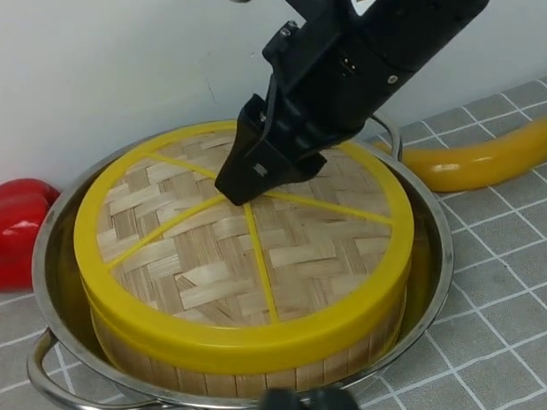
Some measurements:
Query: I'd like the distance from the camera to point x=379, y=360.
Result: ~44.1 centimetres
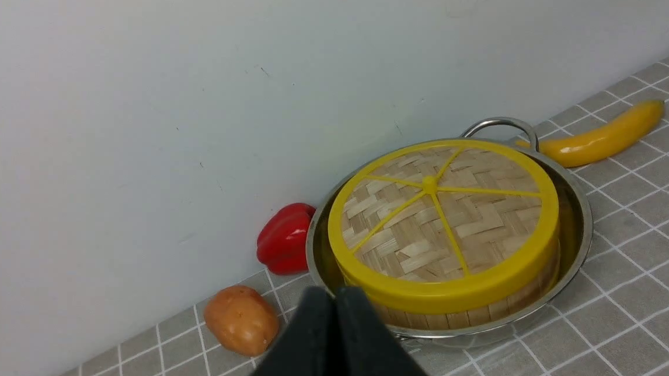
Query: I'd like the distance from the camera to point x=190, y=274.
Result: ~61.2 centimetres
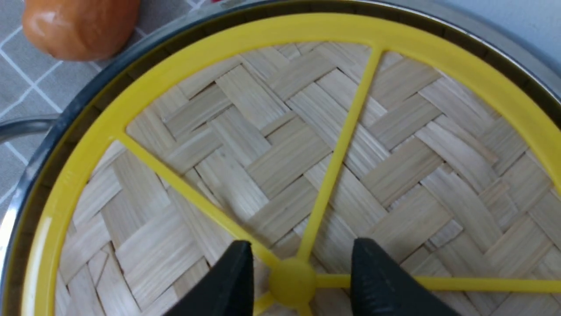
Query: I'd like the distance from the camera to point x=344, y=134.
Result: ~14.2 centimetres
